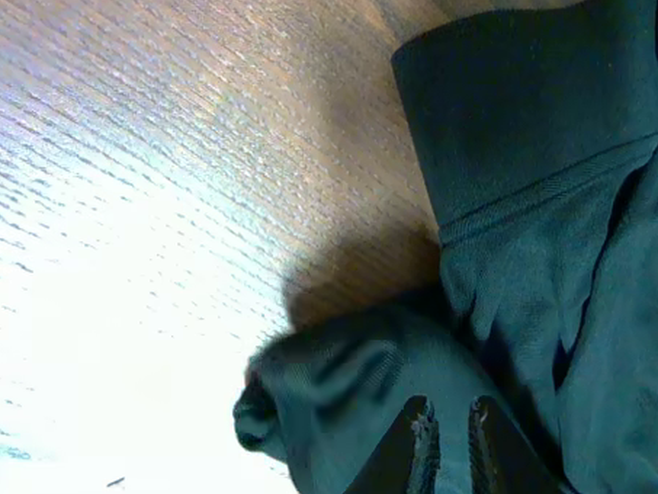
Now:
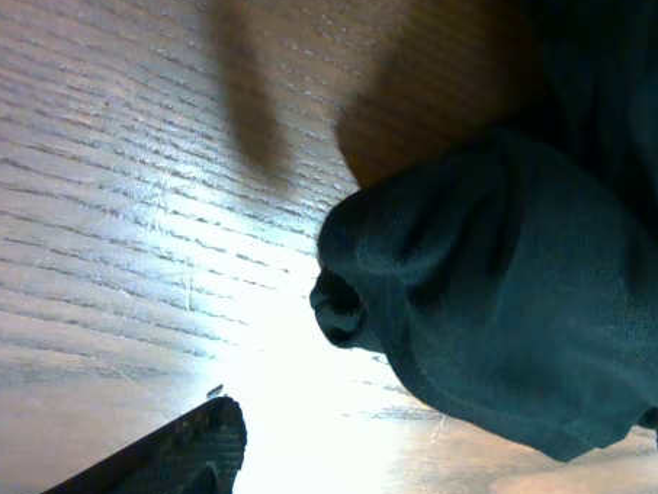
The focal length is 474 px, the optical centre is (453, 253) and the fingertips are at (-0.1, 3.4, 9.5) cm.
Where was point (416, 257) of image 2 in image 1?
[327, 383]
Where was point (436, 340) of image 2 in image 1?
[329, 449]
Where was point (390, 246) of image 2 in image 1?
[310, 372]
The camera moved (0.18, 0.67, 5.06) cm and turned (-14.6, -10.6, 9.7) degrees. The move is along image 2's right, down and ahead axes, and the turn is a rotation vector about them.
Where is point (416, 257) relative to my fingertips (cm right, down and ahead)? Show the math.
In image 1: (327, 383)
Lens distortion: small
Corrected for the turn = (327, 383) rotated by (14.6, 10.6, -9.7) degrees = (433, 268)
Disparity in x = 433 - 416 = 17 px
Pixels from centre = 433 - 453 = -20 px
Depth = (focal length * move right - pixels from centre * move ahead) / disparity = (474 * 0.18 - (-20) * 5.06) / 17 = (85.32 - (-101.2)) / 17 = 186.52 / 17 = 11.0 cm
Right of the camera = (x - centre x) * depth / focal length = (416 - 453) * 11.0 / 474 = -0.9 cm
Down from the camera = (y - centre y) * depth / focal length = (257 - 253) * 11.0 / 474 = 0.1 cm
From the fingertips = (right, down, depth) - fingertips = (-0.9, 0.1, 11.0) - (-0.1, 3.4, 9.5) = (-0.8, -3.3, 1.5) cm
Is that point where the fingertips would close? no
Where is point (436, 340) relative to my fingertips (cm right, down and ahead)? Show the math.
In image 1: (329, 449)
Lens distortion: small, but the point shifts too little to triangulate reliably
Depth by eye ≈ 12.3 cm
Right of the camera = (x - centre x) * depth / focal length = (436 - 453) * 12.3 / 474 = -0.4 cm
Down from the camera = (y - centre y) * depth / focal length = (340 - 253) * 12.3 / 474 = 2.3 cm
From the fingertips = (right, down, depth) - fingertips = (-0.4, 2.3, 12.3) - (-0.1, 3.4, 9.5) = (-0.3, -1.1, 2.8) cm
Is that point where the fingertips would close? no
